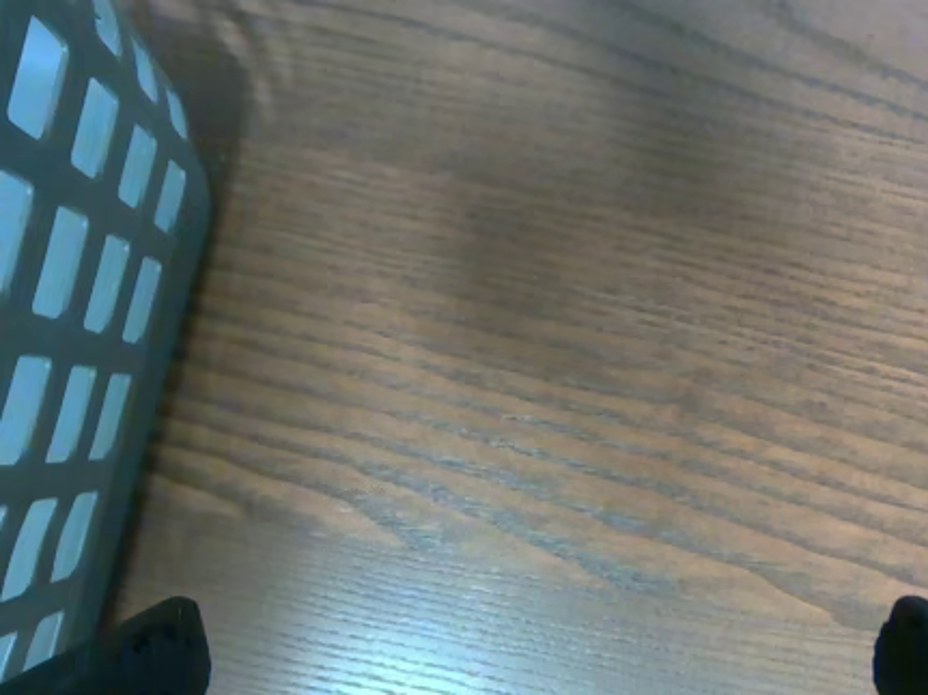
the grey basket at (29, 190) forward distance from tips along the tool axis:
8.2 centimetres
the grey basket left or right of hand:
left
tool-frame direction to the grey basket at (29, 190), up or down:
up
